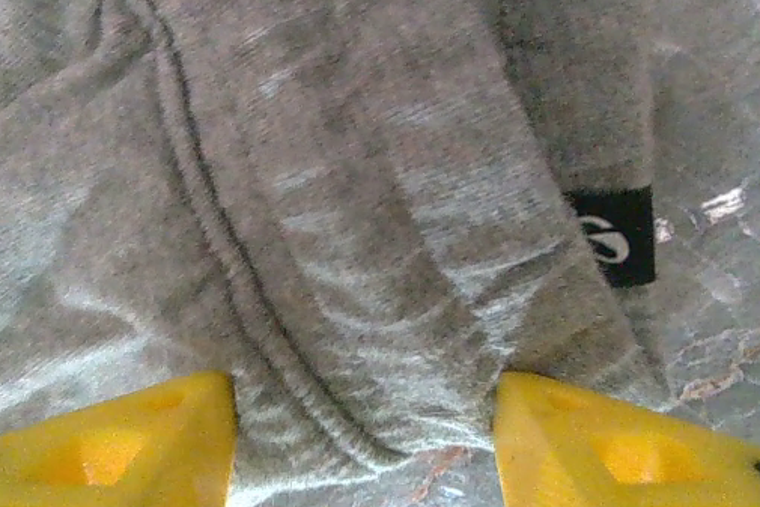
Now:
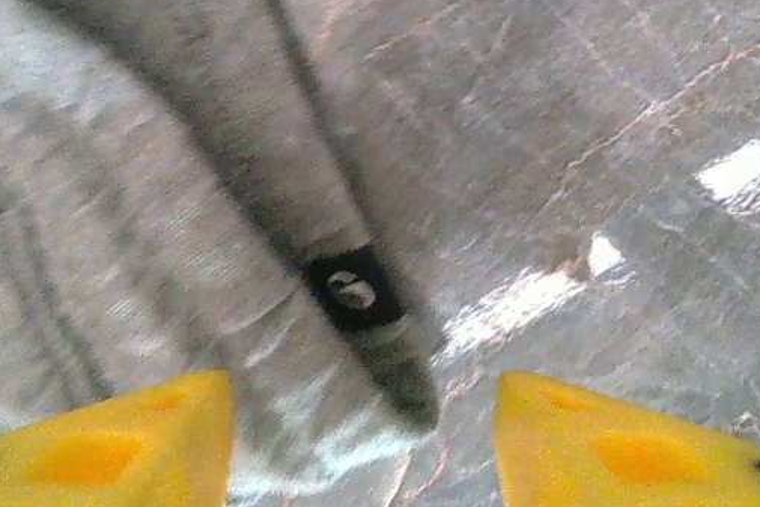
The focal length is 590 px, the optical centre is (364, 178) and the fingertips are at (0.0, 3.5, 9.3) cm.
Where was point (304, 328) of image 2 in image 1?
[575, 278]
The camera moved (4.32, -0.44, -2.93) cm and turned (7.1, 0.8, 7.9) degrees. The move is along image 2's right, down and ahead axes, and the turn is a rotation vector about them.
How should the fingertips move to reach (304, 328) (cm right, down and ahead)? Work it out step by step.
Same point in image 1: (575, 278)
Lens distortion: small
With the camera's turn undone = (575, 278) rotated by (-7.1, -0.8, -7.9) degrees = (588, 324)
Shift in x = 588 - 304 = 284 px
Pixels from centre = 588 - 364 = 224 px
Depth = (focal length · move right - pixels from centre · move ahead) / shift = (590 · 4.32 - 224 · (-2.93)) / 284 = (2548.8 - (-656.32)) / 284 = 3205.12 / 284 = 11.3 cm
Right of the camera = (x - centre x) · depth / focal length = (304 - 364) · 11.3 / 590 = -1.1 cm
Down from the camera = (y - centre y) · depth / focal length = (328 - 178) · 11.3 / 590 = 2.9 cm
From the fingertips = (right, down, depth) - fingertips = (-1.1, 2.9, 11.3) - (0.0, 3.5, 9.3) = (-1.1, -0.6, 2.0) cm
Is that point where the fingertips would close? no
